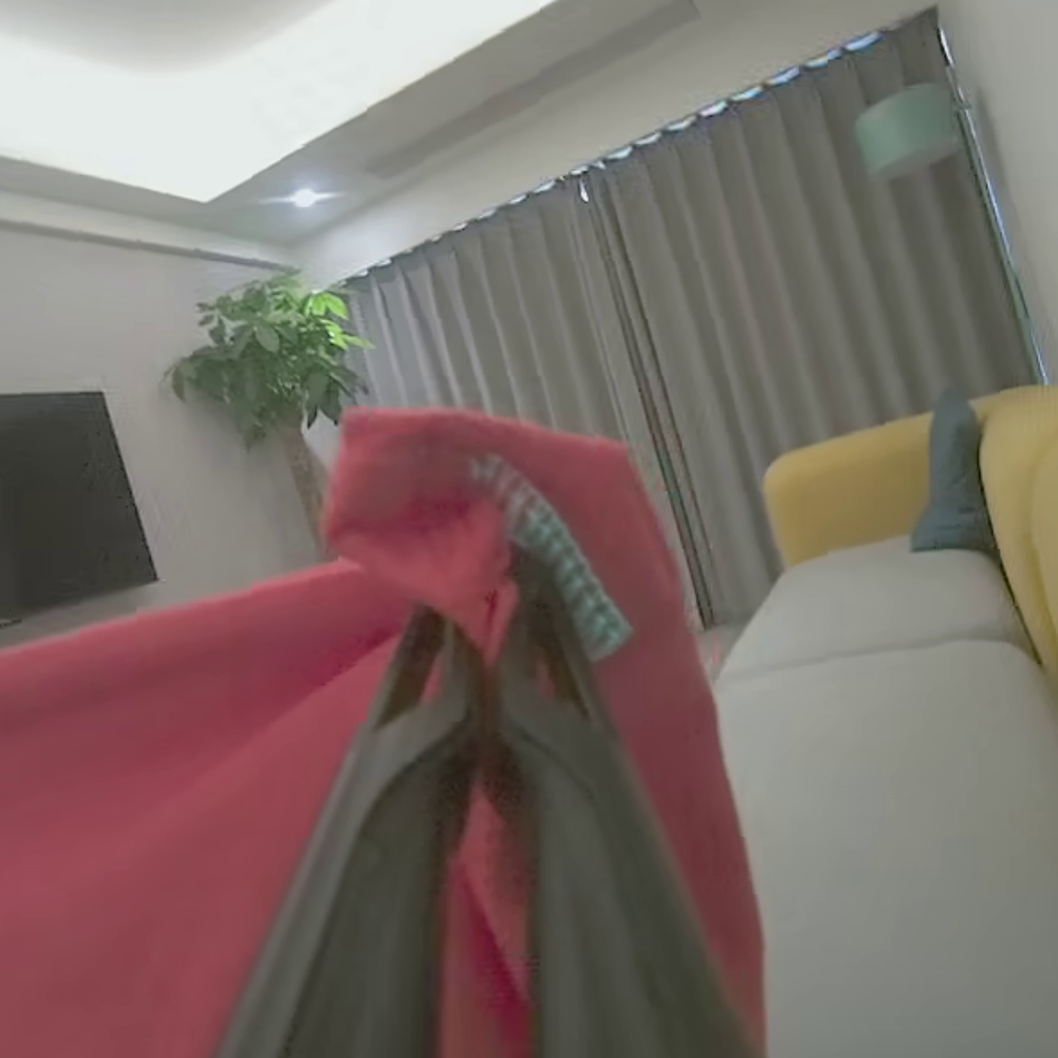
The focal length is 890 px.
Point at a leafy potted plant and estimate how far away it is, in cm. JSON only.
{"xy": [270, 369], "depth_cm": 365.8}
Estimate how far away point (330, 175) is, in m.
4.001
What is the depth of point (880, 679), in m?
1.435
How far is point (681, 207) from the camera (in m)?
3.720
